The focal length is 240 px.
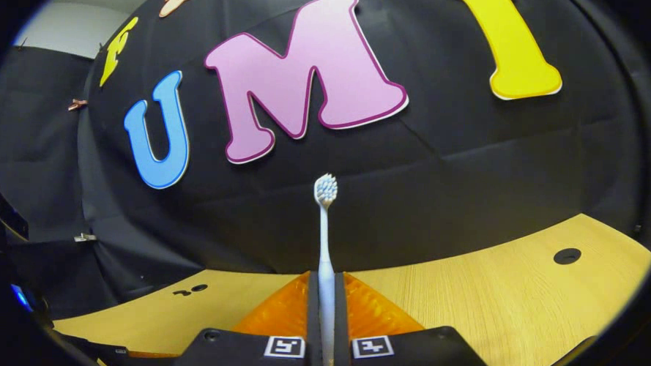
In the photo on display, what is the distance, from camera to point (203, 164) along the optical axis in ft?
1.59

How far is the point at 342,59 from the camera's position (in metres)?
0.35

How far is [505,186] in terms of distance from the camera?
32.8cm

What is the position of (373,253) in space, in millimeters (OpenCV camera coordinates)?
(95, 160, 445)

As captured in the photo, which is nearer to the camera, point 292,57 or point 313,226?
point 292,57

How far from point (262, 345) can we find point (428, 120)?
37.9 centimetres

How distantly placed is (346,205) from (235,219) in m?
0.27

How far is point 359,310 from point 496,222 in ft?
1.30

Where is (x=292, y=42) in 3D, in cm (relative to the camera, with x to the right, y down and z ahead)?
(-6.0, -29.2, 35.9)

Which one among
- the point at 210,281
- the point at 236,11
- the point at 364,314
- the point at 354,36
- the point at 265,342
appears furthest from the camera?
the point at 210,281

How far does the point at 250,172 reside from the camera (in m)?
0.46

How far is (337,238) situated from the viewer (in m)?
0.46

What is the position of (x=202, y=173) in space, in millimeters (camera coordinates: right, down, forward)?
(-284, -23, 494)

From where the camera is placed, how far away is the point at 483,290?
0.25 m

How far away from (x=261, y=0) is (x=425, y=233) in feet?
2.11

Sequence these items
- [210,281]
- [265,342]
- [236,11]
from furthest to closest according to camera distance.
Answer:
[210,281]
[236,11]
[265,342]

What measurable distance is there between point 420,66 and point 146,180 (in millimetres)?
747

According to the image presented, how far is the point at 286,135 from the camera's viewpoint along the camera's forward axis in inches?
16.21

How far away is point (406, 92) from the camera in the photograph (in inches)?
13.26

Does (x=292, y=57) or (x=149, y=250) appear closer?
(x=292, y=57)

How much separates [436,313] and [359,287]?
9.21 inches

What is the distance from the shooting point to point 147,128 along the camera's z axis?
50.6cm

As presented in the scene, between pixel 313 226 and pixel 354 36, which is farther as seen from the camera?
pixel 313 226
